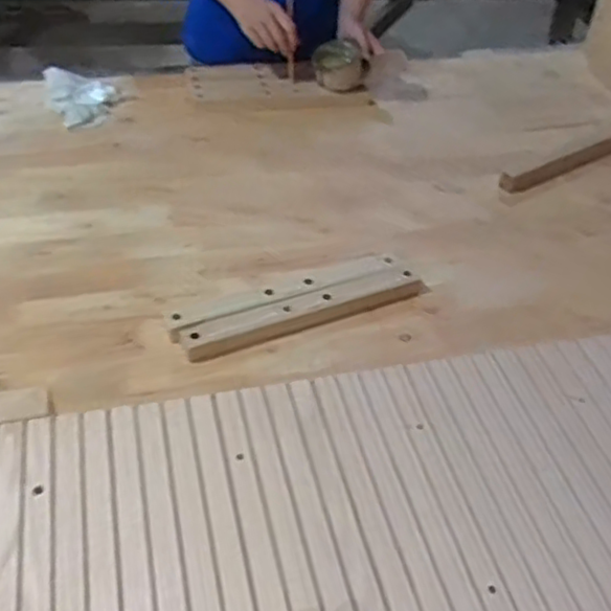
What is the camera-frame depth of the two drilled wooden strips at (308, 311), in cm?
87.9
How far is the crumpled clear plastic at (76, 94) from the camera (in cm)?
120.6
